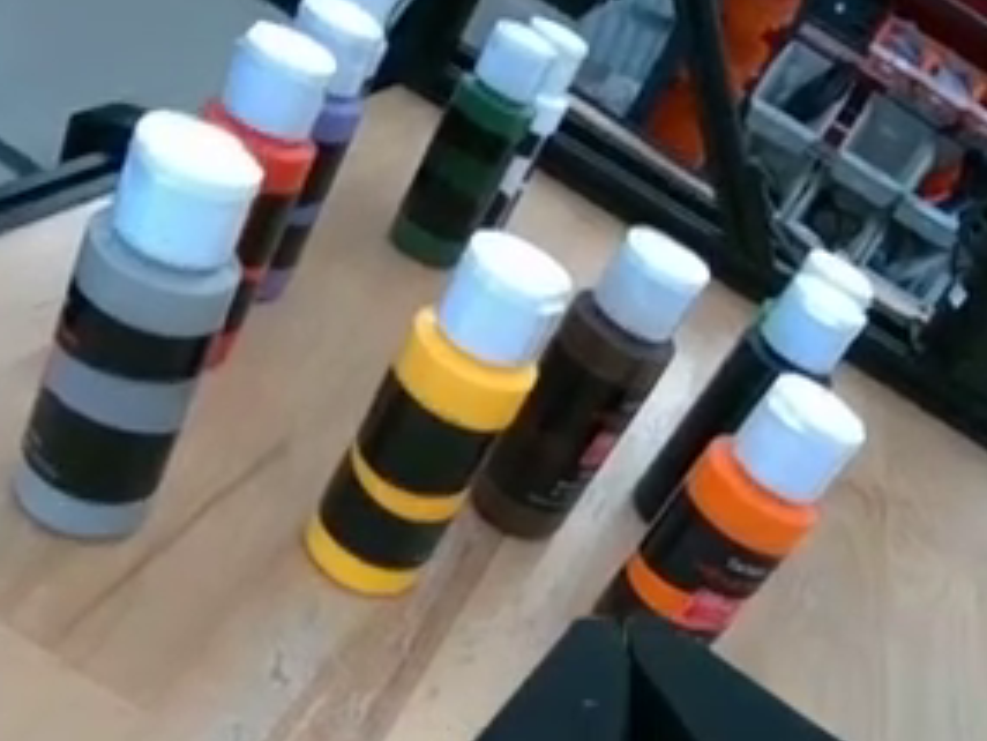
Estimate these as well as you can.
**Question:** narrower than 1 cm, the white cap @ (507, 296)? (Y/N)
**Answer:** N.

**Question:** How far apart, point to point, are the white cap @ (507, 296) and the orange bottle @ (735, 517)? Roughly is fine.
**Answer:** Around 8 cm.

